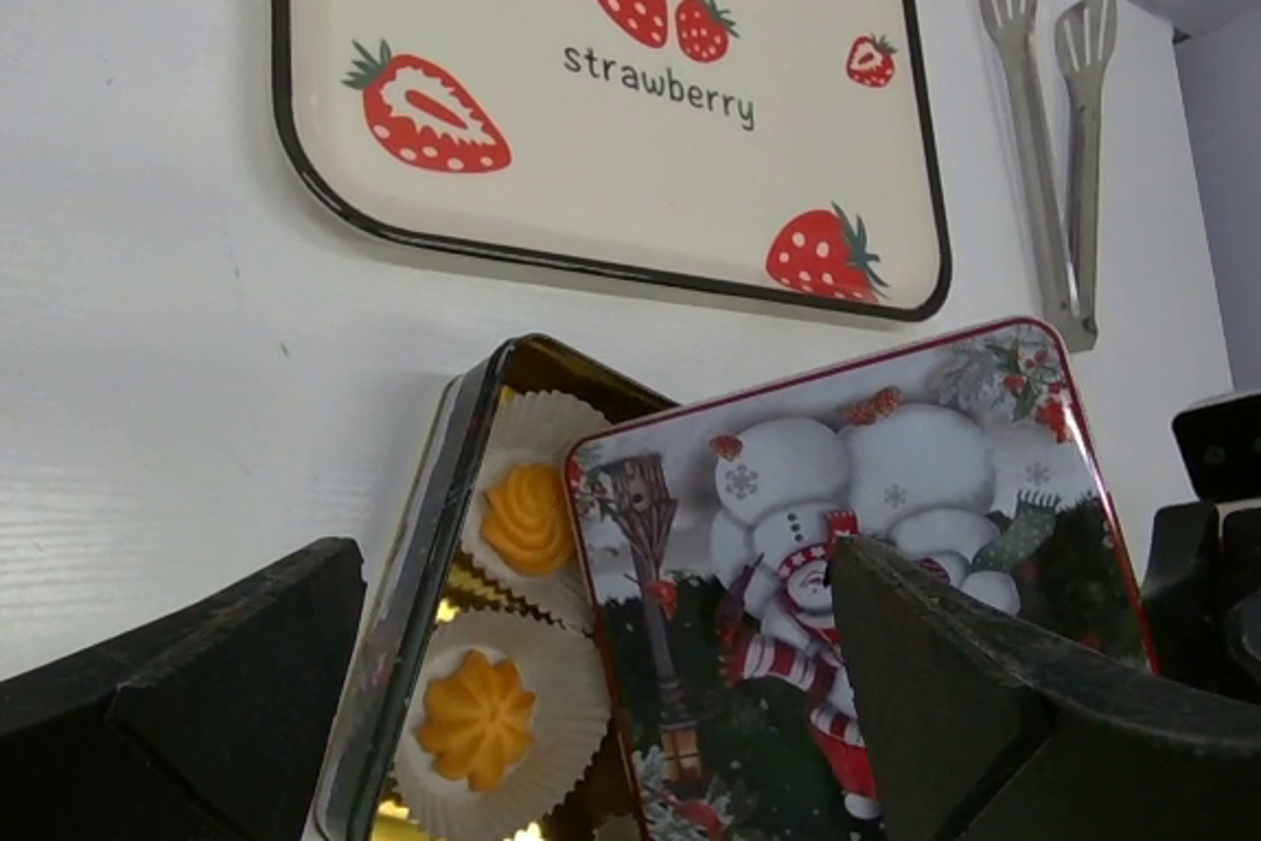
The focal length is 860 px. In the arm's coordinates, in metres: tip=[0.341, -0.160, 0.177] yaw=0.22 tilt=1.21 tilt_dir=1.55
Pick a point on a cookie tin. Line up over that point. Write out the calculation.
Cookie tin: at (399, 644)
Going straight down, the gripper lands at: (349, 614)
Offset right in the picture: about 0.006 m
Offset up in the picture: about -0.012 m
Picture right, in the arm's axes = (cos(yaw), sin(yaw)) = (cos(0.22), sin(0.22)) = (0.976, 0.218)
Picture up, in the arm's axes = (-sin(yaw), cos(yaw)) = (-0.218, 0.976)
Move = offset right * picture right + offset up * picture up = 0.006 * (0.976, 0.218) + (-0.012) * (-0.218, 0.976) = (0.008, -0.010) m
New position = tip + move = (0.341, -0.160) + (0.008, -0.010) = (0.349, -0.170) m
Distance to move = sqrt(0.008^2 + (-0.010)^2) = 0.013 m
Lined up before the move (within 0.02 m)? 0.013 < 0.02, so yes
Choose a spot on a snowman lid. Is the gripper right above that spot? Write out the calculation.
Snowman lid: at (819, 482)
Going straight down, the gripper lands at: (349, 614)
Offset right in the picture: about 0.115 m
Offset up in the picture: about 0.037 m
Picture right, in the arm's axes = (cos(yaw), sin(yaw)) = (cos(0.22), sin(0.22)) = (0.976, 0.218)
Picture up, in the arm's axes = (-sin(yaw), cos(yaw)) = (-0.218, 0.976)
Move = offset right * picture right + offset up * picture up = 0.115 * (0.976, 0.218) + 0.037 * (-0.218, 0.976) = (0.104, 0.061) m
New position = tip + move = (0.341, -0.160) + (0.104, 0.061) = (0.445, -0.099) m
Distance to move = sqrt(0.104^2 + 0.061^2) = 0.121 m
Lined up (within 0.02 m)? 0.121 >= 0.02, so no
